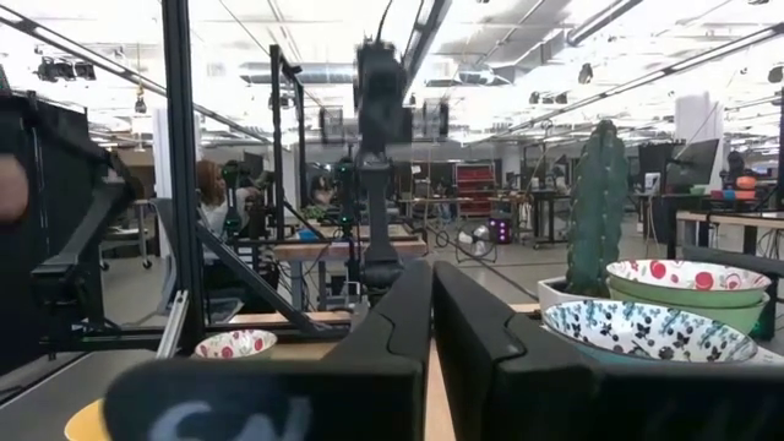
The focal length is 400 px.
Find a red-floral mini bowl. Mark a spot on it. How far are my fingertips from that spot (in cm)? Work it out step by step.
Where the fingertips would meet: pixel (429, 286), depth ~ 10.9 cm
Red-floral mini bowl: pixel (243, 343), depth ~ 72.4 cm
Ahead = object depth - fingertip depth = 72.4 - 10.9 = 61.5 cm
Right of the fingertips ~ -28.0 cm
Down from the fingertips ~ 20.9 cm
Straight-line distance = sqrt(ahead**2 + right**2 + down**2) = sqrt(61.5**2 + (-28.0)**2 + 20.9**2) = 70.7 cm
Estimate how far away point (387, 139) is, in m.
0.54
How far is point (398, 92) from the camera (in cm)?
56.4
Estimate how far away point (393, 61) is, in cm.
55.4
